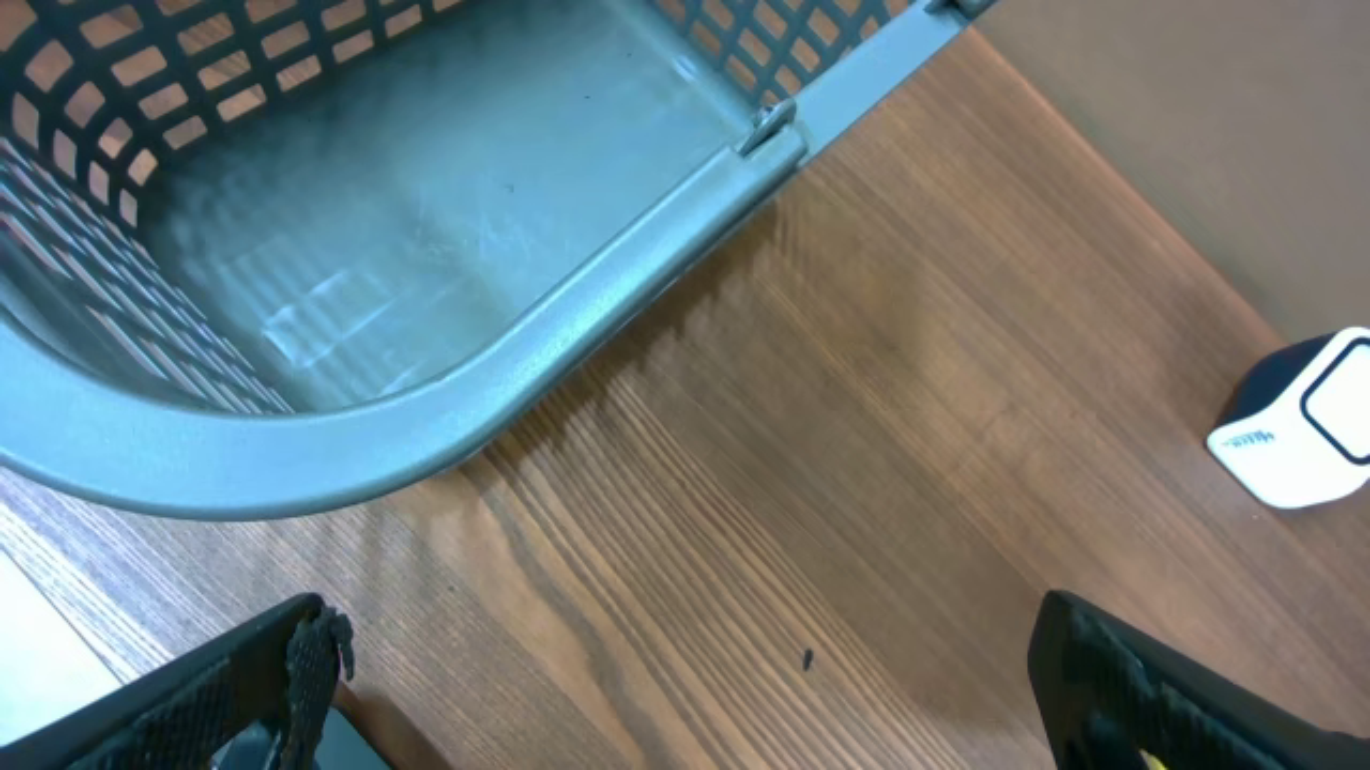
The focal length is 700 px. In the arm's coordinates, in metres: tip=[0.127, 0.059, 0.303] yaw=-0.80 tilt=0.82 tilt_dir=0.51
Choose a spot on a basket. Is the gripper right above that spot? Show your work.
Basket: at (358, 199)
Where the gripper would land: (527, 625)
Error right in the picture ≈ -0.121 m
Error up in the picture ≈ 0.239 m
Picture right, in the arm's axes = (cos(yaw), sin(yaw)) = (cos(-0.80), sin(-0.80)) = (0.697, -0.717)
Picture up, in the arm's axes = (-sin(yaw), cos(yaw)) = (0.717, 0.697)
Move = error right * picture right + error up * picture up = -0.121 * (0.697, -0.717) + 0.239 * (0.717, 0.697) = (0.087, 0.253) m
Goal = tip + move = (0.127, 0.059) + (0.087, 0.253) = (0.214, 0.312) m
Distance to move = sqrt(0.087^2 + 0.253^2) = 0.268 m
Lined up (within 0.02 m)? 0.268 >= 0.02, so no
